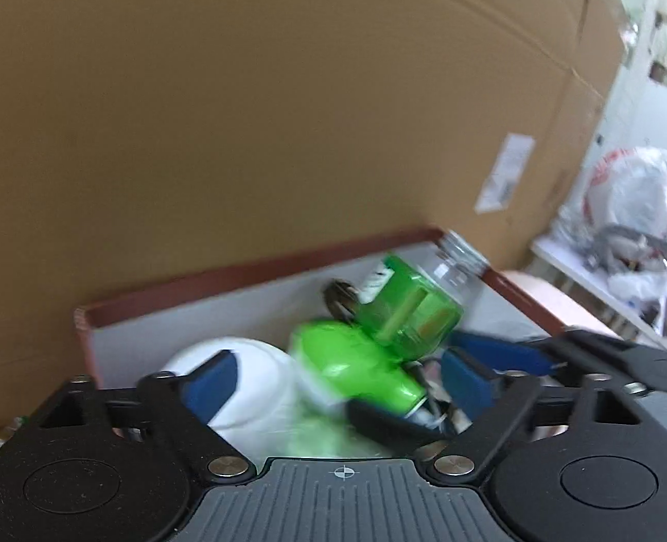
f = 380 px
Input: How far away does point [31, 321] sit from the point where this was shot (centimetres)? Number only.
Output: 16.1
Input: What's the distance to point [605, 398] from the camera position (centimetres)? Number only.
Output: 7.6
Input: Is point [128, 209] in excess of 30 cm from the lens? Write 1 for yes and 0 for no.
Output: 0
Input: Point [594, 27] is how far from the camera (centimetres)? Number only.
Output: 35.3
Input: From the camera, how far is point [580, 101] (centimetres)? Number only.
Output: 44.6
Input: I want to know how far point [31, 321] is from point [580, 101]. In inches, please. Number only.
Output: 26.2
